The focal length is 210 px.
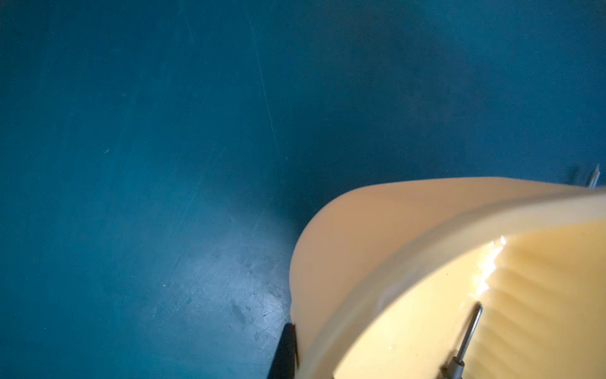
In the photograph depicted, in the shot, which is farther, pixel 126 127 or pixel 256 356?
pixel 256 356

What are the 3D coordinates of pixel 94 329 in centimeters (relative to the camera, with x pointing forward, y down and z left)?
(16.3, 10.0, 16.0)

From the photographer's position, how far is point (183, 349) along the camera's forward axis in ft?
0.562

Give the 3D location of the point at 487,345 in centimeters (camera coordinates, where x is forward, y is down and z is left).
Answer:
(14.0, 9.5, -12.4)

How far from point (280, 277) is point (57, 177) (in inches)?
6.79

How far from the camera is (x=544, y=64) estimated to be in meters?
0.166

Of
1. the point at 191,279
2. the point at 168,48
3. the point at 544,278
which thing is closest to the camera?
the point at 544,278

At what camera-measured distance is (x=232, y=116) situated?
0.152m

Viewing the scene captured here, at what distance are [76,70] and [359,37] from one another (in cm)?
19.5

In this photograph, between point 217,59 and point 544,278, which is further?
point 217,59

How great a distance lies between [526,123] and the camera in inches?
6.73

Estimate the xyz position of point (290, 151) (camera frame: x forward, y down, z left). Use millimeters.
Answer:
(159, -29, 8)

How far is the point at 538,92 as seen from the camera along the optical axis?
168 mm

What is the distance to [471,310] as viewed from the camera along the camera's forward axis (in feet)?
0.470

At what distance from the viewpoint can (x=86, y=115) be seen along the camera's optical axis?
145 millimetres

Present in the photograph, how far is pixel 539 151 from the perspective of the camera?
0.574 feet

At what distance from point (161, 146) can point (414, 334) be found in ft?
0.706

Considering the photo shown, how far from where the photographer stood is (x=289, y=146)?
0.158 meters

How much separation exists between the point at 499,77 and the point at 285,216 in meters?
0.196

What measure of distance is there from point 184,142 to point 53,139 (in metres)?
0.087

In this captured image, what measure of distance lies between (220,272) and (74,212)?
11.0 centimetres

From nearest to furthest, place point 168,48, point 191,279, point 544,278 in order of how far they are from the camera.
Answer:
point 544,278
point 168,48
point 191,279
